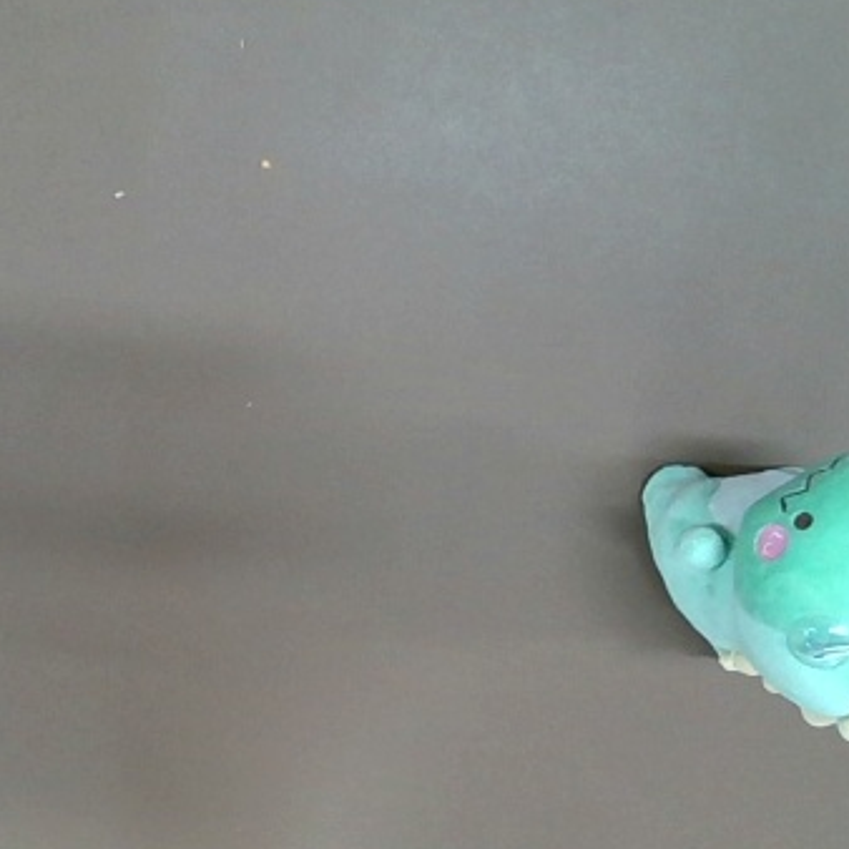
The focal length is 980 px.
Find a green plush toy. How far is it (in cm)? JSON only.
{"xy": [830, 578], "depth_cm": 42.6}
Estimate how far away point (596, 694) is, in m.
0.631
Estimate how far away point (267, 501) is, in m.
0.594
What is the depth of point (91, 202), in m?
0.541
